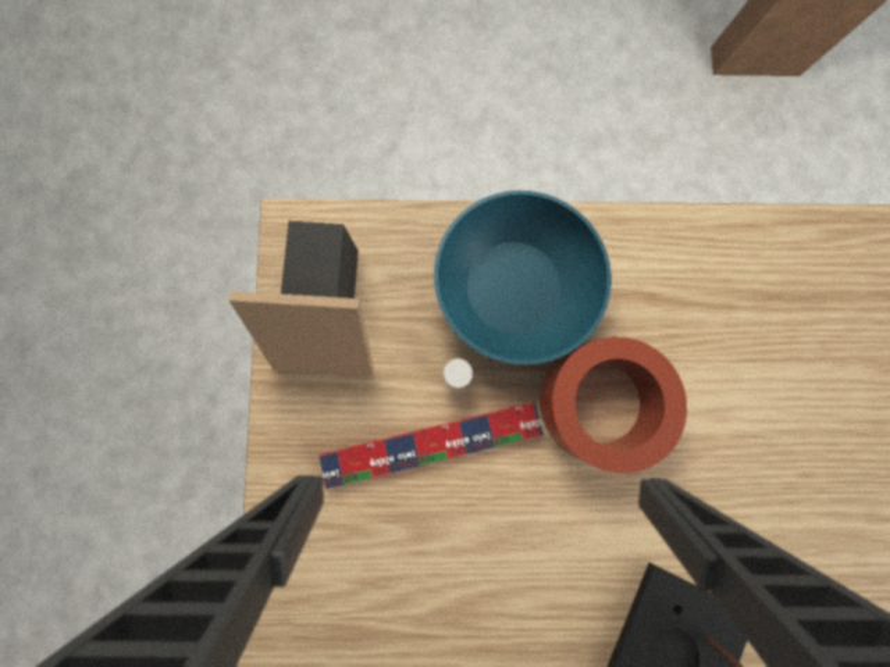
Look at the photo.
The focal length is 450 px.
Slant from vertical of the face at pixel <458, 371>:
90 deg
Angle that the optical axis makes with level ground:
83 deg
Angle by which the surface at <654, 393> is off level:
90 deg
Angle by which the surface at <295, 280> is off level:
0 deg
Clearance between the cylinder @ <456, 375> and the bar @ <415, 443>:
3 centimeters
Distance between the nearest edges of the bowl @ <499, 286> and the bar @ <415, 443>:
4 centimeters
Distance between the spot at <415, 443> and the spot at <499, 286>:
17 centimeters
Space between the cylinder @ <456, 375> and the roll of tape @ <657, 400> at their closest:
7 centimeters
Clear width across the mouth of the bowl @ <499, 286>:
15 centimeters
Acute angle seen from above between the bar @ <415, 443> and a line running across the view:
14 deg
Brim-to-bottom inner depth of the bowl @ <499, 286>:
5 centimeters
